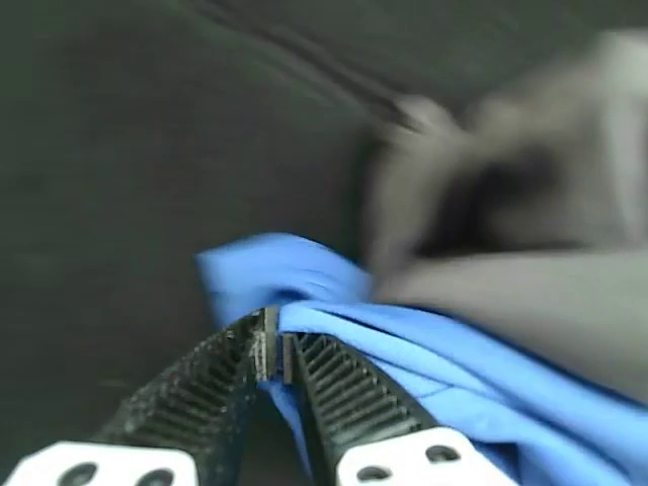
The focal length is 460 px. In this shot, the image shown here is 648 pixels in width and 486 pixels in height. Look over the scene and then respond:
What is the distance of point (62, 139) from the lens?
7.87 inches

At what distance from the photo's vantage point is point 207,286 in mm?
191

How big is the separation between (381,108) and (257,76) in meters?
0.05

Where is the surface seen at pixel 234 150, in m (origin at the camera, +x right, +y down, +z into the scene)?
(-0.032, -0.035, 0.187)

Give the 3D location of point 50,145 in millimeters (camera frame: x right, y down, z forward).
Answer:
(-114, -40, 201)

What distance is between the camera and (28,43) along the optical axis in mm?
201

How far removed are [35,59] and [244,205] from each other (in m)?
0.11

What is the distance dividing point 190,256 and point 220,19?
96mm

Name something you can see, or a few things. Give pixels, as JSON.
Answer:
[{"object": "blue shirt", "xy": [456, 374]}]

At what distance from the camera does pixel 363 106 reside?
178mm

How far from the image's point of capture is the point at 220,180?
7.41 inches

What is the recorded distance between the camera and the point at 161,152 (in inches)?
7.56

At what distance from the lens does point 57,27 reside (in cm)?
19.8

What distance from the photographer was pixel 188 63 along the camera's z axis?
18.8 cm

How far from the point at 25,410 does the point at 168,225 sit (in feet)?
0.36
